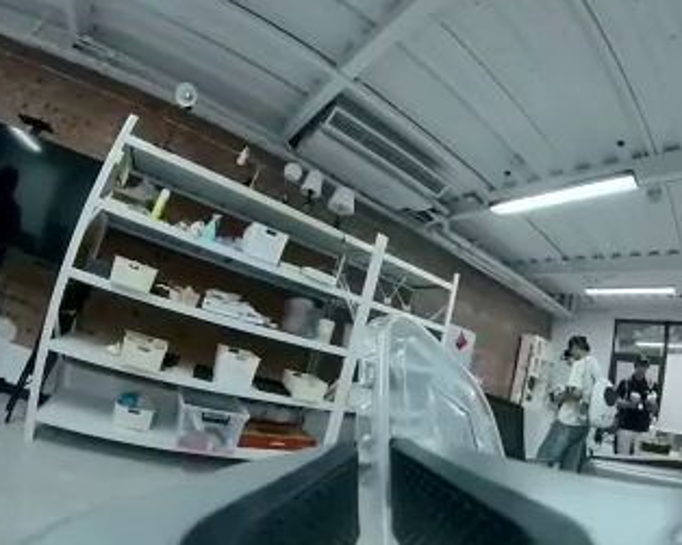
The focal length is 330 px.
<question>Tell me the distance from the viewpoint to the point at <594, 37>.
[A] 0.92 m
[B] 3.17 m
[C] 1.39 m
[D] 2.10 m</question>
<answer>C</answer>
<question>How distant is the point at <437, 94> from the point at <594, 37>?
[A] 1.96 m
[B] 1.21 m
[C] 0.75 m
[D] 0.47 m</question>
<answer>B</answer>
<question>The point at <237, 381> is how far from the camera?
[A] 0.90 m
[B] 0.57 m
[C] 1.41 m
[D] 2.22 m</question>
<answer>D</answer>
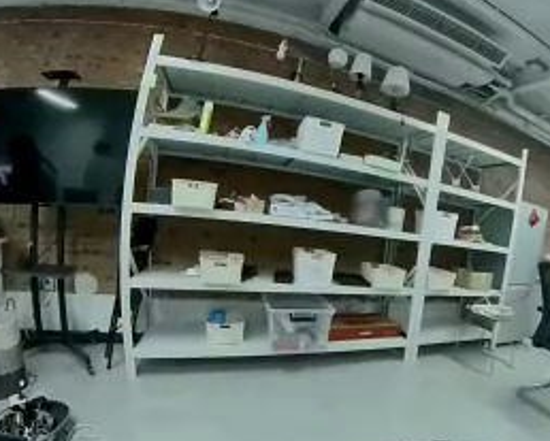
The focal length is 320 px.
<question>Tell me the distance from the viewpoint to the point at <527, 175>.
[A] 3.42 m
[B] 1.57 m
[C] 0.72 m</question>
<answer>A</answer>
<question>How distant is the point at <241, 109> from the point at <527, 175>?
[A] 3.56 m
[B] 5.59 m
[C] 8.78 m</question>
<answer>A</answer>
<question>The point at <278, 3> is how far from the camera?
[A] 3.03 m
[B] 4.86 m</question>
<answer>A</answer>
